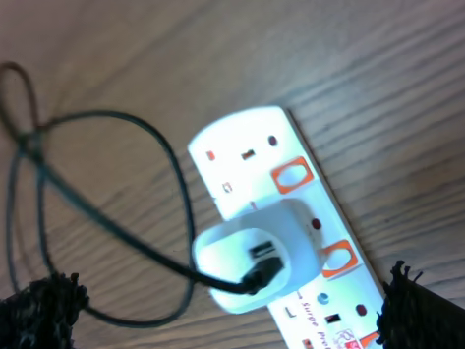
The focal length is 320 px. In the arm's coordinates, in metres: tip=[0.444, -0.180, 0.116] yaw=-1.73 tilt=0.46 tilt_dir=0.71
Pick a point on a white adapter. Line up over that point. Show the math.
White adapter: pixel (269, 234)
Spot straight below the gripper: (283, 228)
Gap right in the image ≈ -0.007 m
Gap up in the image ≈ -0.003 m
Image right, in the arm's axes = (cos(yaw), sin(yaw)) = (cos(-1.73), sin(-1.73)) = (-0.159, -0.987)
Image up, in the arm's axes = (-sin(yaw), cos(yaw)) = (0.987, -0.159)
Move = gap right × image right + gap up × image up = -0.007 × (-0.159, -0.987) + (-0.003) × (0.987, -0.159) = (-0.002, 0.007) m
New position = tip + move = (0.444, -0.180) + (-0.002, 0.007) = (0.442, -0.173) m
Distance to move = √((-0.002)² + 0.007²) = 0.007 m
Lined up before moving (within 0.02 m)? 0.007 < 0.02, so yes
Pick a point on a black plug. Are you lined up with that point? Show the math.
Black plug: pixel (259, 276)
Spot straight below the gripper: (283, 228)
Gap right in the image ≈ -0.005 m
Gap up in the image ≈ -0.017 m
Image right, in the arm's axes = (cos(yaw), sin(yaw)) = (cos(-1.73), sin(-1.73)) = (-0.159, -0.987)
Image up, in the arm's axes = (-sin(yaw), cos(yaw)) = (0.987, -0.159)
Move = gap right × image right + gap up × image up = -0.005 × (-0.159, -0.987) + (-0.017) × (0.987, -0.159) = (-0.016, 0.008) m
New position = tip + move = (0.444, -0.180) + (-0.016, 0.008) = (0.428, -0.172) m
Distance to move = √((-0.016)² + 0.008²) = 0.018 m
Lined up (within 0.02 m)? 0.018 < 0.02, so yes
